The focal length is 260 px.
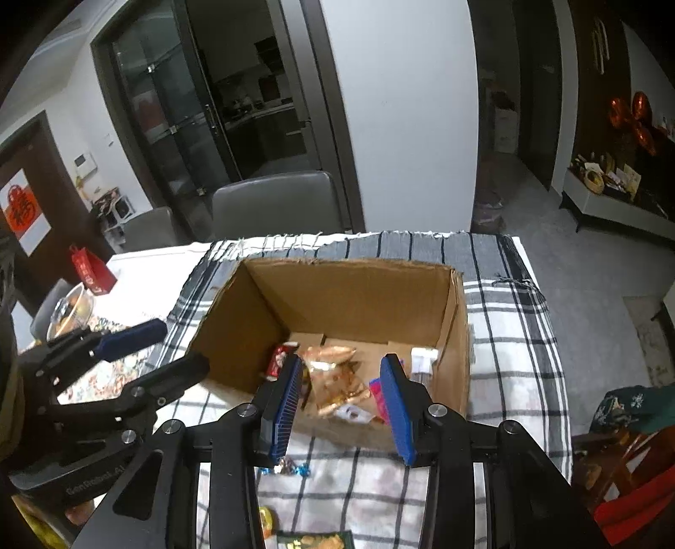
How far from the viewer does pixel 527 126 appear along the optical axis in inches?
73.90

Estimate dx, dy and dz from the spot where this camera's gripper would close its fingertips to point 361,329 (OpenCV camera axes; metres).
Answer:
(0.024, 0.012, 0.197)

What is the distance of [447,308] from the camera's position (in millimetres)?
248

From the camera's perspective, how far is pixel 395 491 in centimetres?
21.8

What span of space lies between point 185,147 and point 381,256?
5.214ft

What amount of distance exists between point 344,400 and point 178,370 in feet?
0.70

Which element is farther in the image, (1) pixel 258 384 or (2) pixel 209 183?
(2) pixel 209 183

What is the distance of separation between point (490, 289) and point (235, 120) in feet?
11.14

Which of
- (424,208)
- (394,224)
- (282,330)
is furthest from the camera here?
(394,224)

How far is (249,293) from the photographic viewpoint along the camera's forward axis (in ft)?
0.98

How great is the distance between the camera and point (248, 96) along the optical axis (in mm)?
2715

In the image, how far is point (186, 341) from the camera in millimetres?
415

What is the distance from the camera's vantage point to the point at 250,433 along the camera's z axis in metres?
0.07

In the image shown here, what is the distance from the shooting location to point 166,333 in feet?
0.51

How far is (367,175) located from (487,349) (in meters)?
1.09

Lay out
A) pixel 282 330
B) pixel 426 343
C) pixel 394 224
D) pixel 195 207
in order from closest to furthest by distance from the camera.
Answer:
pixel 426 343, pixel 282 330, pixel 394 224, pixel 195 207

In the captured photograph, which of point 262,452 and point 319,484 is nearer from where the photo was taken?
point 262,452

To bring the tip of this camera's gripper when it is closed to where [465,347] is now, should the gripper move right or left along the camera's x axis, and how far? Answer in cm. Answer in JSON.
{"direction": "right", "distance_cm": 8.6}

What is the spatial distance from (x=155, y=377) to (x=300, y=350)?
25.6 centimetres

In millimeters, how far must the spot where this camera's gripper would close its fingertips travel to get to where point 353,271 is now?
134

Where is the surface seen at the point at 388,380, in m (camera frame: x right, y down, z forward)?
(0.020, 0.038, 0.105)

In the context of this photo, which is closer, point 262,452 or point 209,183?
point 262,452

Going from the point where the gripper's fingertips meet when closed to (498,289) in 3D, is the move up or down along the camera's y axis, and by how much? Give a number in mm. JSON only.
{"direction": "up", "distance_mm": 39}

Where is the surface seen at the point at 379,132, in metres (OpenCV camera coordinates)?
(0.171, -0.707, 0.999)

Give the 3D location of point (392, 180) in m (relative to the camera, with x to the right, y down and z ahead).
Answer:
(0.248, -0.538, 1.180)

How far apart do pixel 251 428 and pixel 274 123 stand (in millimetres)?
3447

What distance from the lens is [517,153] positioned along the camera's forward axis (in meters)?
2.31
